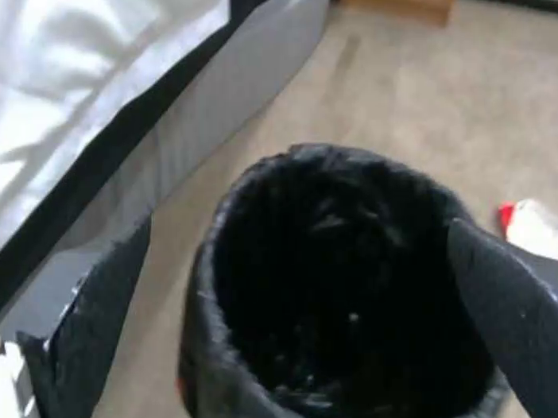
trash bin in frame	Y
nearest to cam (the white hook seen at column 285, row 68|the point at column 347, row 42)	White hook not found
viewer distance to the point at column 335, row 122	99 centimetres
